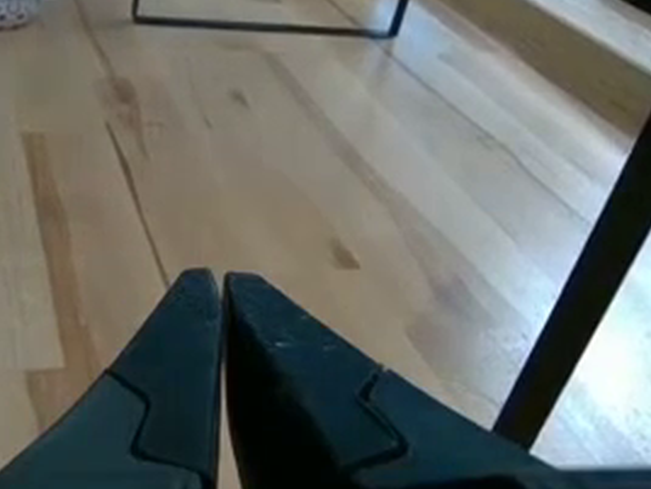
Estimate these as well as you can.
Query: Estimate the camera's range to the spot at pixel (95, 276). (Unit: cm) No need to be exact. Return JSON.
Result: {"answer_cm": 29}
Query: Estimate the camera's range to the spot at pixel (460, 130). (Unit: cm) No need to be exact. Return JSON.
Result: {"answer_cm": 49}
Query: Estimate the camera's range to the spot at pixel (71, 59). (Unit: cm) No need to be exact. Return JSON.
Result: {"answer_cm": 43}
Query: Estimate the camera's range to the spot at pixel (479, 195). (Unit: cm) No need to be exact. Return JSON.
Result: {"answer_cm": 42}
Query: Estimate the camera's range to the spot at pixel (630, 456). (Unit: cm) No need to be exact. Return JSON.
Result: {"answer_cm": 30}
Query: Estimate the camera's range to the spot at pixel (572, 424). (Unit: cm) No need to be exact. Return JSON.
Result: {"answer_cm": 30}
